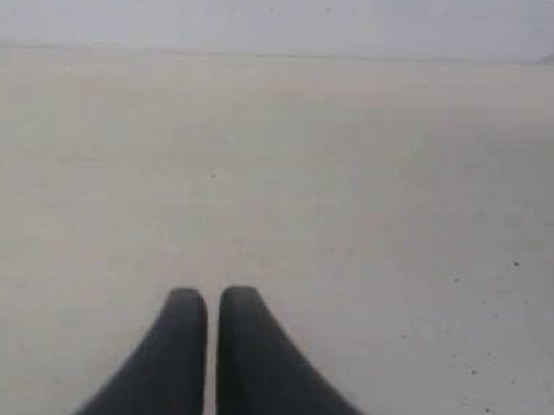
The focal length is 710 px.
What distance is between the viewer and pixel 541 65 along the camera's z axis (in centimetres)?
63.6

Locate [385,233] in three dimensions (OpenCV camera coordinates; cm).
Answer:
(6.1, 1.5, 40.9)

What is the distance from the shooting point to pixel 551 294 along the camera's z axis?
372 millimetres

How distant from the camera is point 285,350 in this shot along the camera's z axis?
0.306 ft

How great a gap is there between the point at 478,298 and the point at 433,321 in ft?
0.10

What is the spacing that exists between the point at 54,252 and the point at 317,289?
0.476 feet

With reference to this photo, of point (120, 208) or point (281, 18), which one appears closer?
point (120, 208)

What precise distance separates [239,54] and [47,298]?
0.35 m

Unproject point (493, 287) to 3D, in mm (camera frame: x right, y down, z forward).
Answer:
(109, 40, 374)

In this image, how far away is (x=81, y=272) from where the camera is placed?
0.37 m

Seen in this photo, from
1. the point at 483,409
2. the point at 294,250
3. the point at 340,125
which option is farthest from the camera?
the point at 340,125

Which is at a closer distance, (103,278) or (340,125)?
(103,278)

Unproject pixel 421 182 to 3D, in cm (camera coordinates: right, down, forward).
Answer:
(9.0, -1.6, 45.8)

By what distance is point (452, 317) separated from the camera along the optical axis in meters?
0.35

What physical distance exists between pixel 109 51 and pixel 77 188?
239mm

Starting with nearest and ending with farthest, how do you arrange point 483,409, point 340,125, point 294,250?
1. point 483,409
2. point 294,250
3. point 340,125

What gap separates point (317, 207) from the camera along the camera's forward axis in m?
0.43

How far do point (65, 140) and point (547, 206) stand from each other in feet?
1.04

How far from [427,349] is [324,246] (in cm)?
8.6

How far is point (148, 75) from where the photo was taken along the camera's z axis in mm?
591

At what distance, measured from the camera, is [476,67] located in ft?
2.05

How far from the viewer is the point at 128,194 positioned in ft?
1.43

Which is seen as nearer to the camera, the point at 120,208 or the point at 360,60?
the point at 120,208
